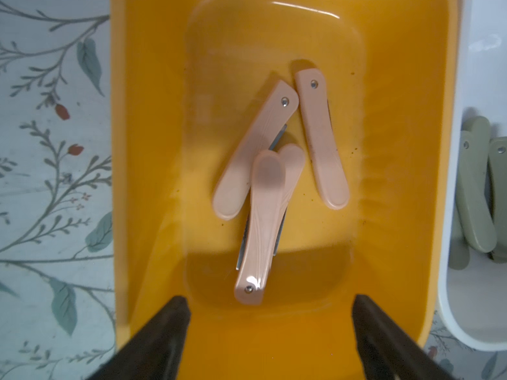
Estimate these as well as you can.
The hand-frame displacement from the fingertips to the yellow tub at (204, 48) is 45 mm left, 98 mm up and 99 mm forward.
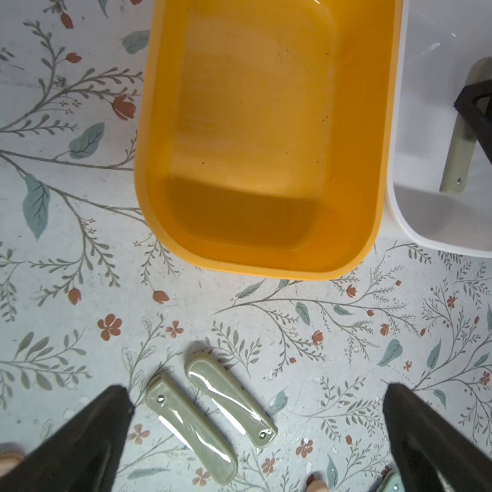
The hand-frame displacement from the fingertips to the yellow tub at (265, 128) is 1 mm right, 65 mm up and 180 mm forward.
